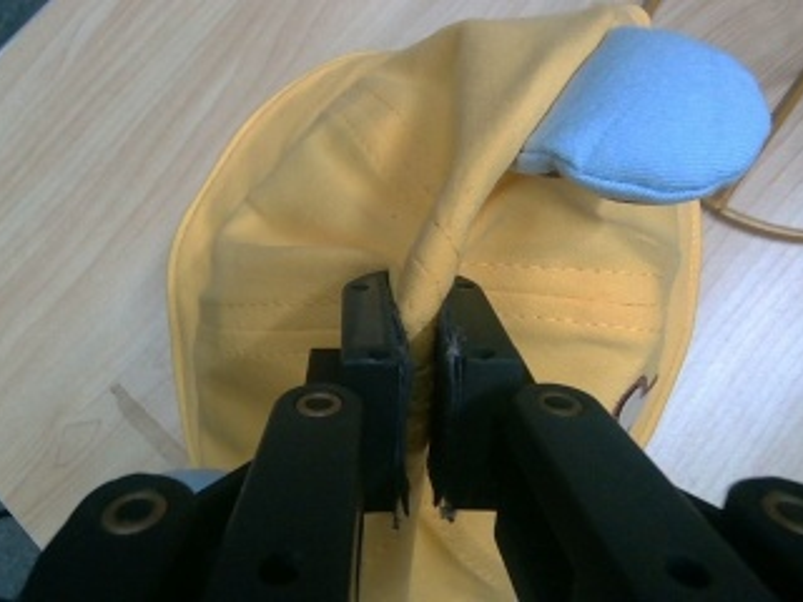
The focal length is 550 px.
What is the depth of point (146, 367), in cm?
27.5
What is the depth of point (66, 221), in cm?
29.2
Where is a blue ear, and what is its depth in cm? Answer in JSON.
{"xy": [653, 129], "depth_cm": 9.4}
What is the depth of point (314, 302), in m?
0.131
